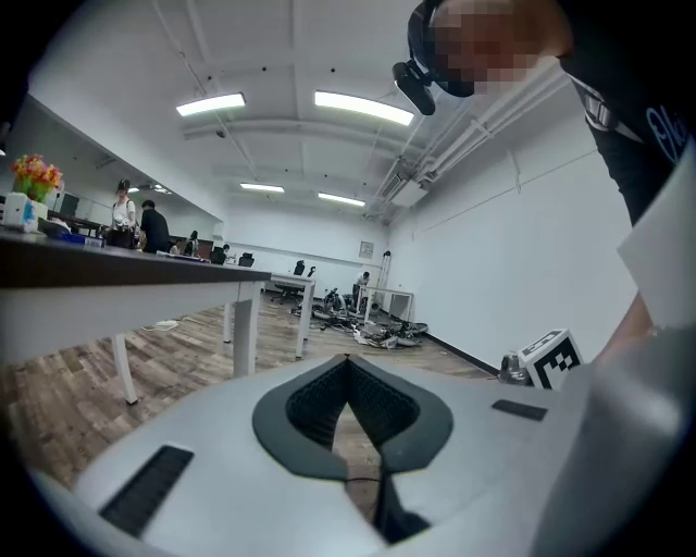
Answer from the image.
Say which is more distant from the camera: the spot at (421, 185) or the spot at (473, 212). Comparing the spot at (473, 212) and the spot at (421, 185), the more distant object is the spot at (421, 185).
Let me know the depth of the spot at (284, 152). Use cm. The spot at (284, 152) lies at roughly 308cm from the camera.
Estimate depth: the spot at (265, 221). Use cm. The range from the camera to the spot at (265, 221) is 485cm.
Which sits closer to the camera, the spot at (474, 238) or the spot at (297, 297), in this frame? Of the spot at (474, 238) and the spot at (297, 297), nearest the camera position is the spot at (474, 238).
